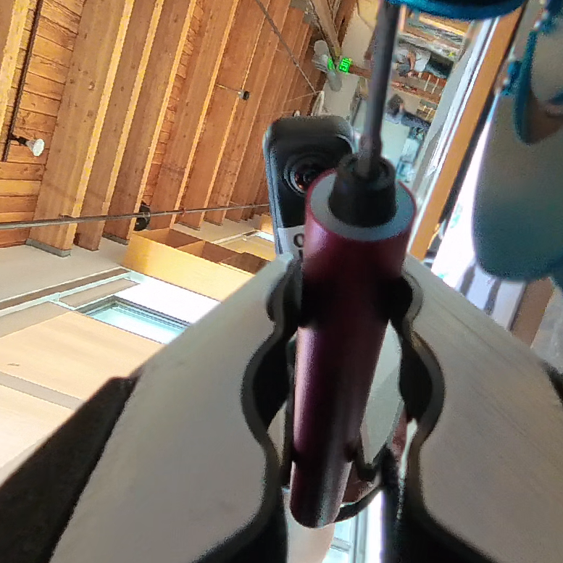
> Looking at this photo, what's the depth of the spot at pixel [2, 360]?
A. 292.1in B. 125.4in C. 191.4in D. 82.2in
B
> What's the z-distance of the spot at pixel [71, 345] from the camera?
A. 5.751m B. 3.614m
B
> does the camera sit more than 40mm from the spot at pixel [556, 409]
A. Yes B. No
A
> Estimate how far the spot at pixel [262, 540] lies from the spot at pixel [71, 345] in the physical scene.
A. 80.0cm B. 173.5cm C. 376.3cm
C
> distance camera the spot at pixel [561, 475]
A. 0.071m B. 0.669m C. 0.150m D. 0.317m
A
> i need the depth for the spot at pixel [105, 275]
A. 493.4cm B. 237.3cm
A
